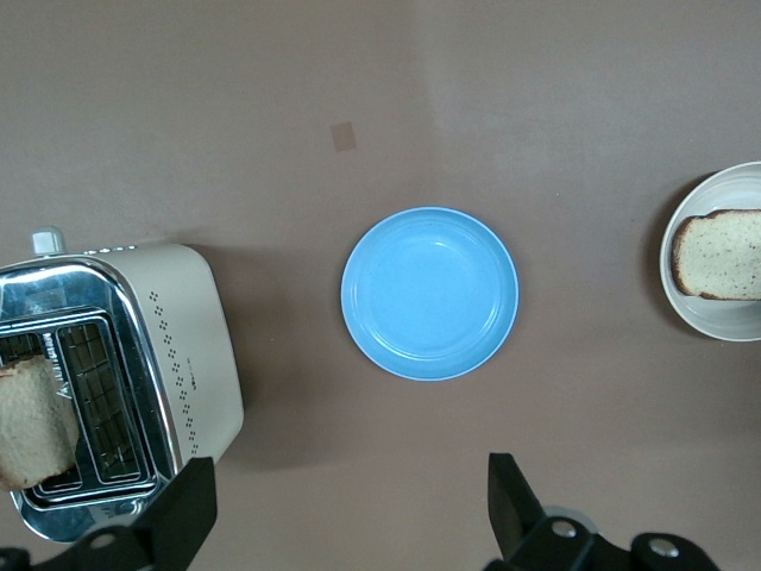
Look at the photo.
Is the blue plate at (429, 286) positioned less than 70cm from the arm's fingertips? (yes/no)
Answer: yes
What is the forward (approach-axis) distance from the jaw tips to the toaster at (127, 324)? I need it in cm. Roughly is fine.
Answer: 21cm
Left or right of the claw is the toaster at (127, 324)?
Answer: left
